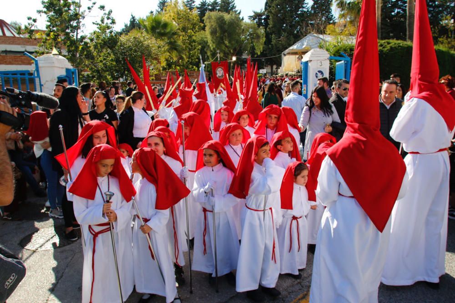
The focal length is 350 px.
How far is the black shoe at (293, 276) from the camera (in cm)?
397.3
